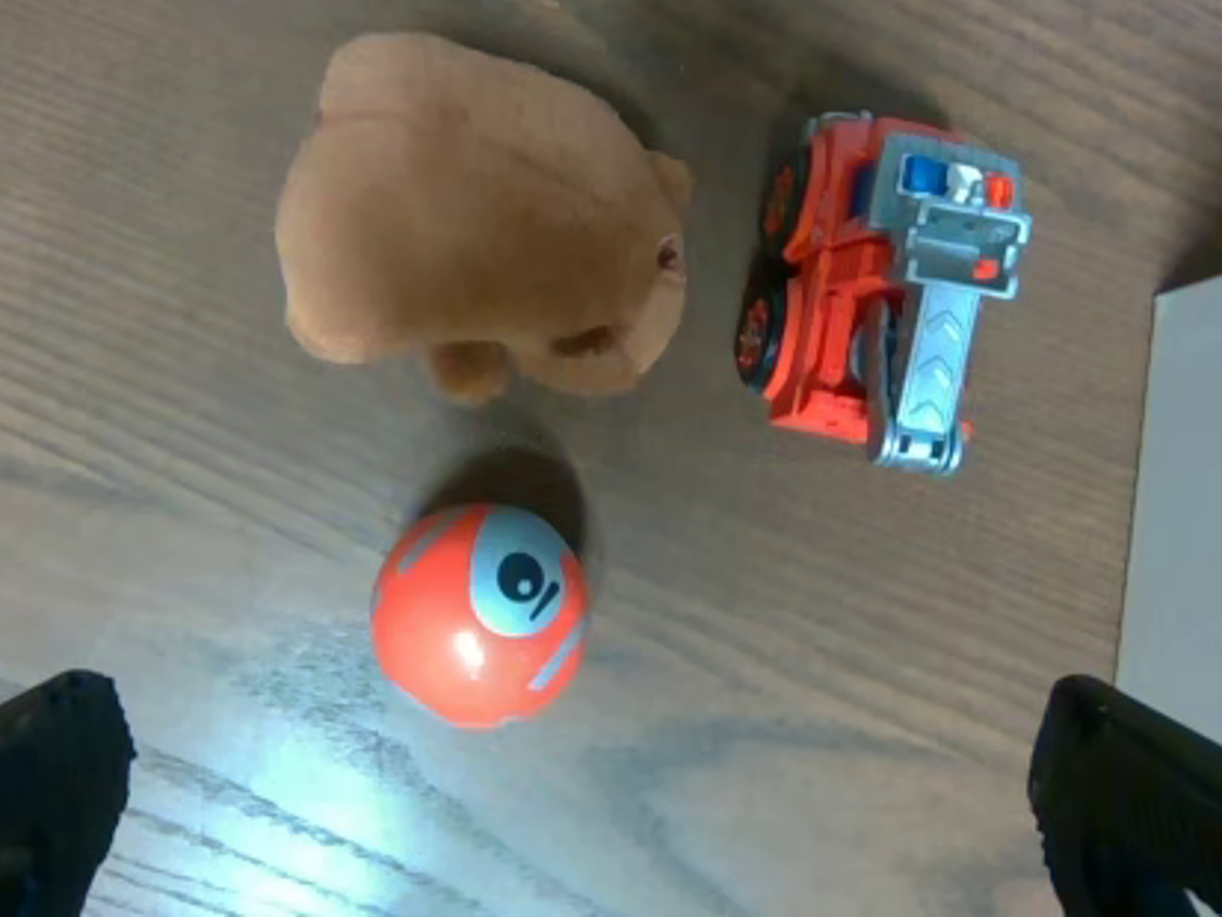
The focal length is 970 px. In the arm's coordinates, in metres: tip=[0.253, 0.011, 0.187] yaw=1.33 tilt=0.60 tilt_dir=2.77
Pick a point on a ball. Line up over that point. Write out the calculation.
Ball: pixel (477, 610)
Spot straight below the gripper: (505, 600)
Error right in the picture: about -0.007 m
Error up in the picture: about -0.002 m
Picture right, in the arm's axes = (cos(yaw), sin(yaw)) = (cos(1.33), sin(1.33)) = (0.238, 0.971)
Picture up, in the arm's axes = (-sin(yaw), cos(yaw)) = (-0.971, 0.238)
Move = error right * picture right + error up * picture up = -0.007 * (0.238, 0.971) + (-0.002) * (-0.971, 0.238) = (0.000, -0.007) m
Target = tip + move = (0.253, 0.011) + (0.000, -0.007) = (0.253, 0.004) m
Distance to move = sqrt(0.000^2 + (-0.007)^2) = 0.007 m
Lined up already (within 0.02 m)? 0.007 < 0.02, so yes
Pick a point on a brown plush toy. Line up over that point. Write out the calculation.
Brown plush toy: pixel (483, 205)
Spot straight below the gripper: (505, 600)
Error right in the picture: about -0.008 m
Error up in the picture: about 0.090 m
Picture right, in the arm's axes = (cos(yaw), sin(yaw)) = (cos(1.33), sin(1.33)) = (0.238, 0.971)
Picture up, in the arm's axes = (-sin(yaw), cos(yaw)) = (-0.971, 0.238)
Move = error right * picture right + error up * picture up = -0.008 * (0.238, 0.971) + 0.090 * (-0.971, 0.238) = (-0.089, 0.014) m
Target = tip + move = (0.253, 0.011) + (-0.089, 0.014) = (0.164, 0.025) m
Distance to move = sqrt((-0.089)^2 + 0.014^2) = 0.090 m
Lined up already (within 0.02 m)? 0.090 >= 0.02, so no
